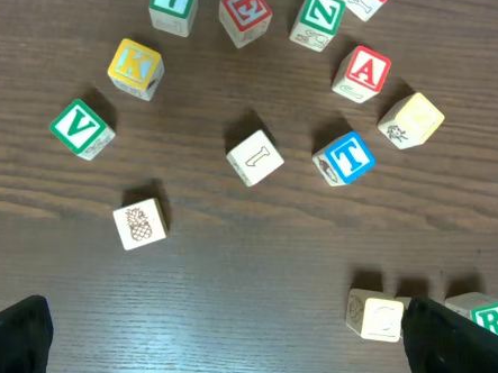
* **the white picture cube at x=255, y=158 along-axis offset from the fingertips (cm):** 17.9
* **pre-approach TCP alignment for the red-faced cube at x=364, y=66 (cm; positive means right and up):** (+10.7, +3.4)
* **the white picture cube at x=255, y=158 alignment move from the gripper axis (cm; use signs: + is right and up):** (+2.3, -2.5)
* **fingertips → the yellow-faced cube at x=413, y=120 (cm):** 24.9
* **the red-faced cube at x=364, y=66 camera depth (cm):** 27.7
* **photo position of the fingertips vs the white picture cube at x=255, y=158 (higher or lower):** lower
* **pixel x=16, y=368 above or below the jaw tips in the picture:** below
